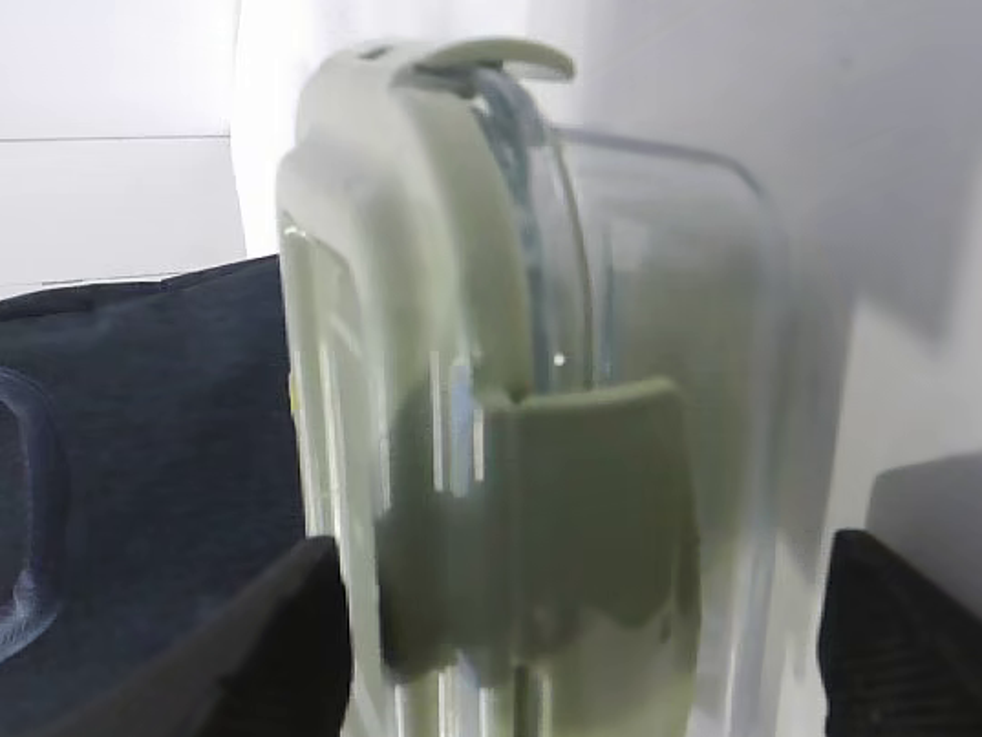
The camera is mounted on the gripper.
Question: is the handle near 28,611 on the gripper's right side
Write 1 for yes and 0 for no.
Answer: 0

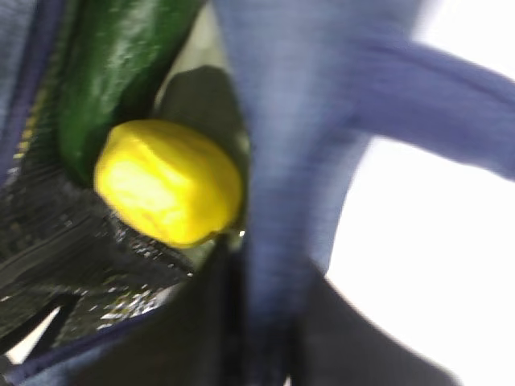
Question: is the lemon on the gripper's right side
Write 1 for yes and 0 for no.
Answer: 0

